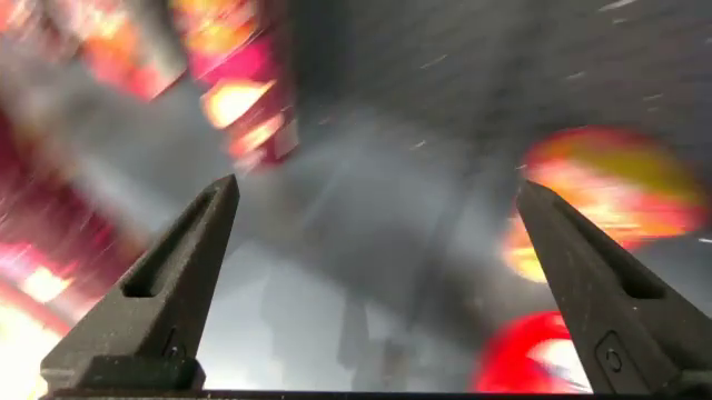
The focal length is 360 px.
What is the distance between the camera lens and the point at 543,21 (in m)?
0.264

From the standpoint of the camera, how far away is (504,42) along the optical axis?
286 mm

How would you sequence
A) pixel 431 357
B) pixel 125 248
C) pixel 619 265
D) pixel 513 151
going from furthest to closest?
pixel 513 151 → pixel 431 357 → pixel 125 248 → pixel 619 265

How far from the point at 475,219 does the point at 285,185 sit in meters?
0.199

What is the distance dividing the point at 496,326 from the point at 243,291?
0.712 ft

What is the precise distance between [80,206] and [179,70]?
32.3 cm

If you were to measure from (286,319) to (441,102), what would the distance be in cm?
24.2

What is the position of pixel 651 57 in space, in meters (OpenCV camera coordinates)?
(0.207, -0.100, 0.254)

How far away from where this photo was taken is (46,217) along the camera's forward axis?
174 millimetres

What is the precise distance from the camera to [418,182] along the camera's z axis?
391mm

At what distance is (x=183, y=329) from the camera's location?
81mm

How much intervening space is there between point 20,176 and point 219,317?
18.6 cm

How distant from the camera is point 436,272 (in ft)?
1.090

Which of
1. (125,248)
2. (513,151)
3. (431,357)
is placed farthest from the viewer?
(513,151)

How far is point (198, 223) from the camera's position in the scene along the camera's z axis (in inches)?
3.82

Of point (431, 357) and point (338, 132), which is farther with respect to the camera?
point (338, 132)

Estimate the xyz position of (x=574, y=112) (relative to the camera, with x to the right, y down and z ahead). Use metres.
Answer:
(0.183, -0.073, 0.304)

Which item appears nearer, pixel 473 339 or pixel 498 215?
pixel 473 339

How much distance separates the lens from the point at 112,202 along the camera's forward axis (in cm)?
37.7

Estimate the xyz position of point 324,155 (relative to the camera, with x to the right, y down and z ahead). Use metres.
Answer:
(-0.035, -0.051, 0.414)

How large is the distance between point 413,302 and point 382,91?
0.207 metres

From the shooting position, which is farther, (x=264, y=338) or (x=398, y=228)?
(x=398, y=228)

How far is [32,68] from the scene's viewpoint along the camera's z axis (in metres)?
0.519
